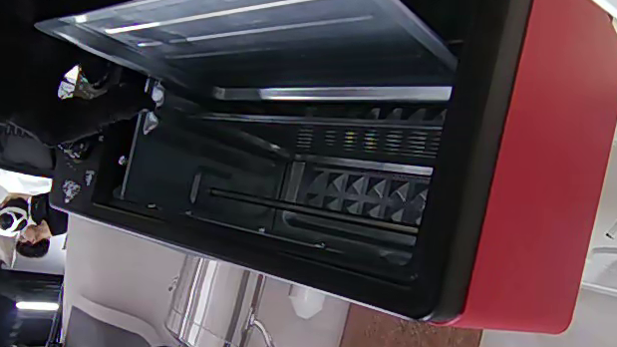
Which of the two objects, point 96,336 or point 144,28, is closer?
point 144,28

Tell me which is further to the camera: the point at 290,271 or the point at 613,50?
the point at 613,50

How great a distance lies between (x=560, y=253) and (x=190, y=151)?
259 millimetres

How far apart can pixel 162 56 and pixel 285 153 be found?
0.175 m

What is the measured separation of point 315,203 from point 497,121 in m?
0.261

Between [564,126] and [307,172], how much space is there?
0.796 feet

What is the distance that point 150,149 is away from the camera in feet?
1.246

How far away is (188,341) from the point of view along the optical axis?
736 millimetres

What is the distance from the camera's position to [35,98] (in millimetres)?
322

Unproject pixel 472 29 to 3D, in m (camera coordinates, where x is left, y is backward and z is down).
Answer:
(-0.060, -0.207, -0.052)

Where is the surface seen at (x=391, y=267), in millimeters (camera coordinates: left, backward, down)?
(-31, -208, 36)

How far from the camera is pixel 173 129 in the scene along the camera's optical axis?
0.394 meters

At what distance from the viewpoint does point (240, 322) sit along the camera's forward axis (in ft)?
2.228

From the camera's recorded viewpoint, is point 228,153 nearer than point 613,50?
No

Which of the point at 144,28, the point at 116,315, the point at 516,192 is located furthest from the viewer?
the point at 116,315

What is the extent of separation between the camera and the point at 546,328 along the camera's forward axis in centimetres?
28.4

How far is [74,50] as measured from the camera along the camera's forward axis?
331mm

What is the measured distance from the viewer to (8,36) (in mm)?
303

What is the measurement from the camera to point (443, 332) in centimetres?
51.5

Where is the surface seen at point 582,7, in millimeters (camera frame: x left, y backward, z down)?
(-121, -254, -73)

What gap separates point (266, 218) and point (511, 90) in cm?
28.9

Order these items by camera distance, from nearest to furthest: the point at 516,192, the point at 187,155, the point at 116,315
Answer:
the point at 516,192, the point at 187,155, the point at 116,315

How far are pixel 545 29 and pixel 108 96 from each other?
26.0cm
